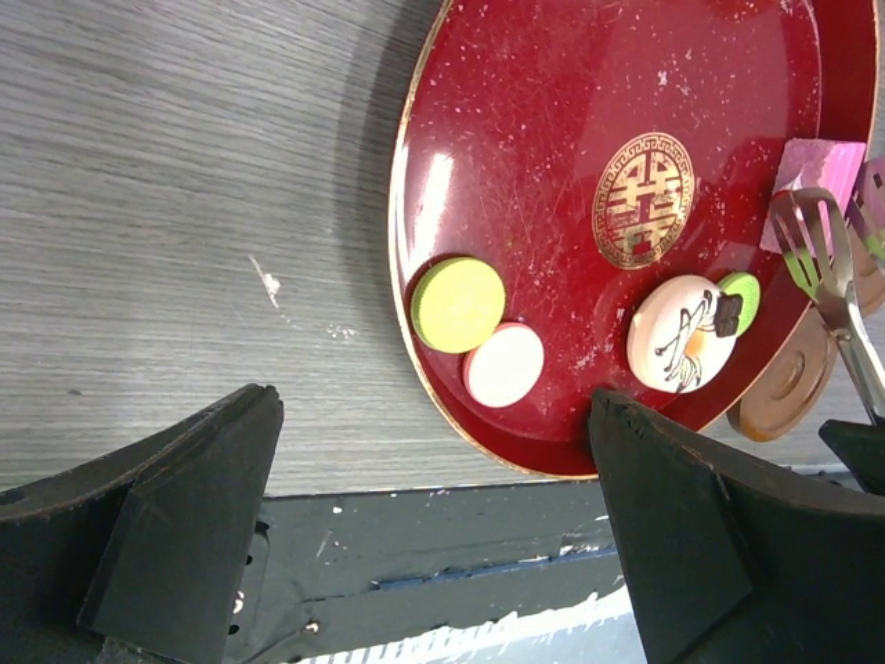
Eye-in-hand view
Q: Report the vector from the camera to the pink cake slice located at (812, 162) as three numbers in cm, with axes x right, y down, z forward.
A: (20.7, -9.7, 30.2)
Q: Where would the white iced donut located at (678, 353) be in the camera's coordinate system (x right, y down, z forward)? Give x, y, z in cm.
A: (12.5, 1.0, 28.9)
